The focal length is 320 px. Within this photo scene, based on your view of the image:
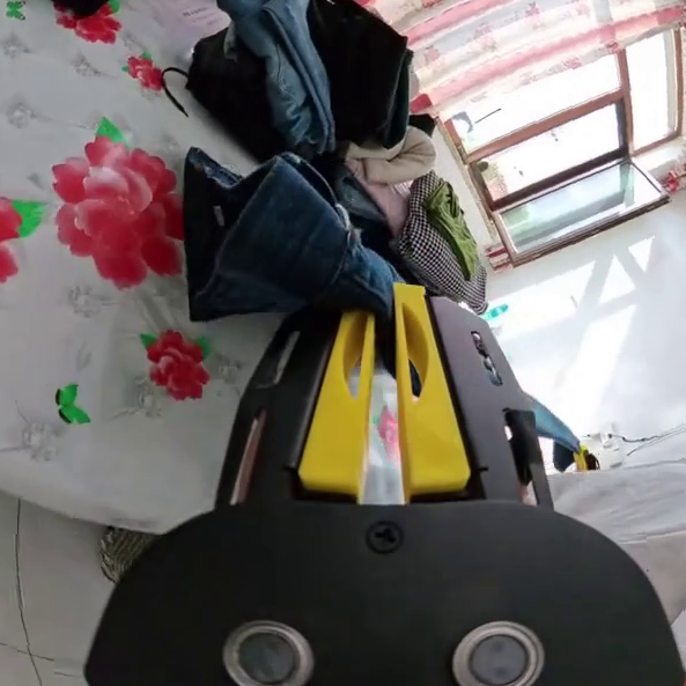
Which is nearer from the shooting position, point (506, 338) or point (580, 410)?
point (580, 410)

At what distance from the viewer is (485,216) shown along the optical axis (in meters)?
2.59

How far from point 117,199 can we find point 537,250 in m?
2.92

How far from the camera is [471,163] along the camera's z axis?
2.26 m

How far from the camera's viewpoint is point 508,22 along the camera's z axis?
104.4 centimetres

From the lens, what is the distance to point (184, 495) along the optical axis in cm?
30.8

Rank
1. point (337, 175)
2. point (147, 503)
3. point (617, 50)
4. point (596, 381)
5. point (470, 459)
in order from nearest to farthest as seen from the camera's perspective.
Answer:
1. point (470, 459)
2. point (147, 503)
3. point (337, 175)
4. point (617, 50)
5. point (596, 381)

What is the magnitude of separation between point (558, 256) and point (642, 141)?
1.47 m

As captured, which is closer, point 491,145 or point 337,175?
point 337,175

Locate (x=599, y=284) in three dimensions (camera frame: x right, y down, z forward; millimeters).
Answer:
(2143, -416, 2135)

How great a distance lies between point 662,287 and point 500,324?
148.1cm

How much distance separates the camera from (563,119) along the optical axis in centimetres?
175.1

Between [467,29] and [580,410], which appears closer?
[467,29]

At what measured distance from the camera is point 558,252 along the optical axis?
242.5 cm

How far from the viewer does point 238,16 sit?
1.128 feet

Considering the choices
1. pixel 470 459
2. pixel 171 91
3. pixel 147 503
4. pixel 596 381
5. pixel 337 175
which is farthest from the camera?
pixel 596 381

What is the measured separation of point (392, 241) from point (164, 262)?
26.93 inches

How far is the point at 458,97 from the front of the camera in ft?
5.08

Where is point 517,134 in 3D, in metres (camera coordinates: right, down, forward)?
(1.381, -1.639, 1.977)

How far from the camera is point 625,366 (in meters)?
1.88

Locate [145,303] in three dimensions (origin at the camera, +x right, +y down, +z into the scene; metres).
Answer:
(-0.230, -0.036, 0.341)

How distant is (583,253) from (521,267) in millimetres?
602

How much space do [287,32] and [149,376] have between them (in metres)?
0.55
